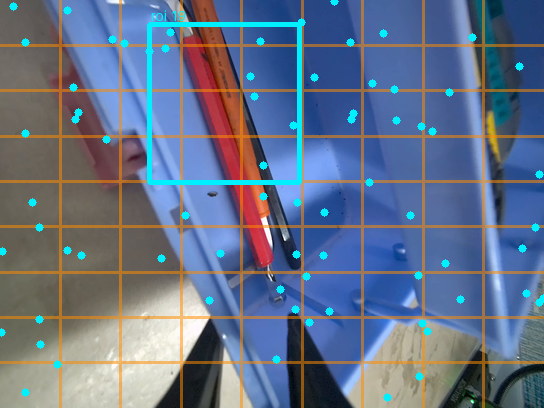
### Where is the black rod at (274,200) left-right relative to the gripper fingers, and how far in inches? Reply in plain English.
Relative to the jaws, the side-to-side position of the black rod at (274,200) is 0.6 in to the right.

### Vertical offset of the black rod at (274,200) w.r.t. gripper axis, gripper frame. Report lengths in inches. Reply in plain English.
Seen from the wrist camera, the black rod at (274,200) sits off the gripper axis vertically, at 0.7 in up.

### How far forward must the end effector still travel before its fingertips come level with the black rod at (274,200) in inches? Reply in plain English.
Along the gripper's pointing direction, the black rod at (274,200) lies ahead of the fingertips by 2.9 in.

